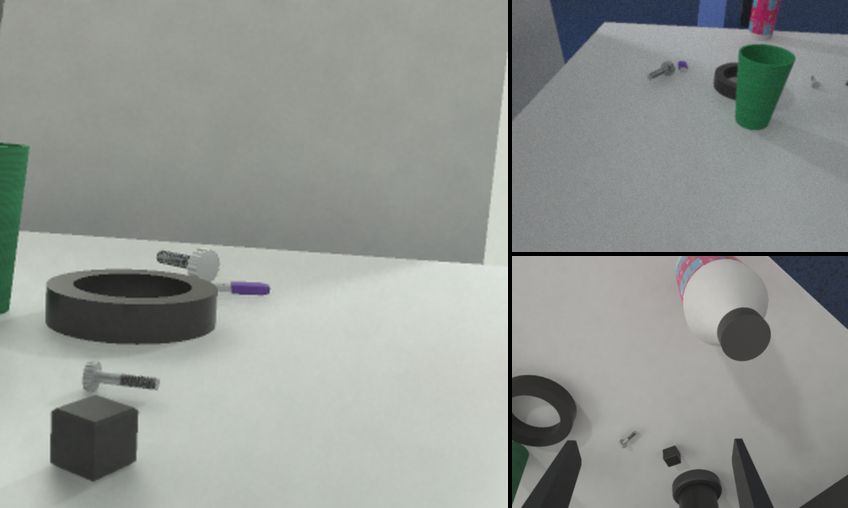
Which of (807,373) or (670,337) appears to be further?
(807,373)

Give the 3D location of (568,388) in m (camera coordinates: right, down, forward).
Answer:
(-0.154, 0.008, 0.394)

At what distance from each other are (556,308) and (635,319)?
0.301ft

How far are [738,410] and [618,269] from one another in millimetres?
259

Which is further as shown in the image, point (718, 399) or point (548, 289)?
point (718, 399)

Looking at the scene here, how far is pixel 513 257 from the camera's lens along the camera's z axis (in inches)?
11.87

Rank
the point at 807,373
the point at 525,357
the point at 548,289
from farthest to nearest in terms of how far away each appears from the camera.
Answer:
the point at 807,373 → the point at 525,357 → the point at 548,289

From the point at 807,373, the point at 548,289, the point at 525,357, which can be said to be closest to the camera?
the point at 548,289

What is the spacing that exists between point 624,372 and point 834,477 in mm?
446

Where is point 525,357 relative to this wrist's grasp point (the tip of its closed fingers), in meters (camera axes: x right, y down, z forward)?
(-0.188, -0.059, 0.251)

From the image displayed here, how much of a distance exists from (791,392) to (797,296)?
0.15 m

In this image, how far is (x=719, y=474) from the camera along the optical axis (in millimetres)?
515

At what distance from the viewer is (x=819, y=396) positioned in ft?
1.42

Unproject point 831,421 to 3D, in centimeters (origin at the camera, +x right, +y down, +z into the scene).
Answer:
(24.6, 6.3, 46.2)

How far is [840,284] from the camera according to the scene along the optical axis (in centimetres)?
106.9

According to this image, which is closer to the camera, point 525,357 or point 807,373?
point 525,357

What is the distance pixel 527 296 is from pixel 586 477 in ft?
1.03

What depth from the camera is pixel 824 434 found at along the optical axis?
18.80 inches

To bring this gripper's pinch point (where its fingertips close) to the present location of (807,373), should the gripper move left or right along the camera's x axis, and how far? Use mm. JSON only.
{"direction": "right", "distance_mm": 193}

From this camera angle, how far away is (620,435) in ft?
1.47

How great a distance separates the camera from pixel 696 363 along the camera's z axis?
38.7 centimetres

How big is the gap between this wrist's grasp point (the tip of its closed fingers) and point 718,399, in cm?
31.6

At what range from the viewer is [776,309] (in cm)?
35.3

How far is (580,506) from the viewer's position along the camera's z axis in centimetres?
53.8

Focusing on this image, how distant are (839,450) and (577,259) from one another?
19.90 inches

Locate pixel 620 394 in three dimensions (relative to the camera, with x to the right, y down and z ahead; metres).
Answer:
(-0.085, 0.018, 0.406)
